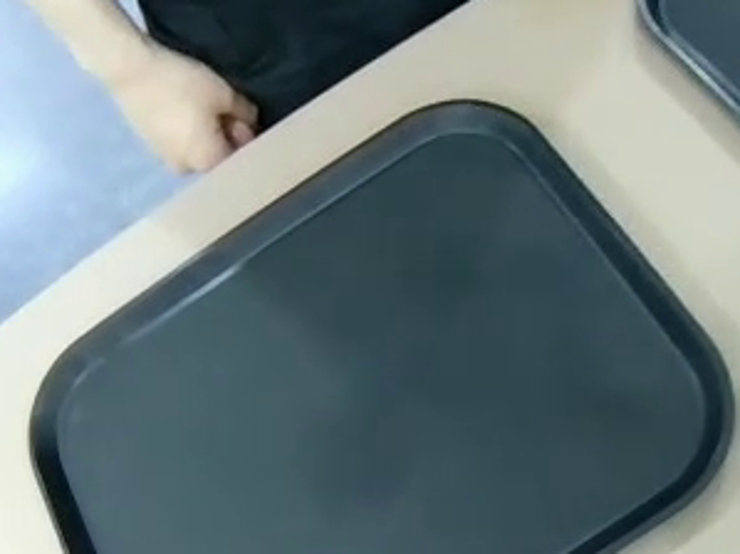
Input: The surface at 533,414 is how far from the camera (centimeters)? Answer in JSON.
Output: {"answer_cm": 42.7}
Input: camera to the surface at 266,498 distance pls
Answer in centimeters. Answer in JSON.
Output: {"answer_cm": 45.2}
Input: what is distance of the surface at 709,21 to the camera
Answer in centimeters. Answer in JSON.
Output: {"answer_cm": 49.4}
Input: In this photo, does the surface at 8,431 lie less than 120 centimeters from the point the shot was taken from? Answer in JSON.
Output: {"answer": true}
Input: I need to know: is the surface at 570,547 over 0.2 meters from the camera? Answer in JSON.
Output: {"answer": true}
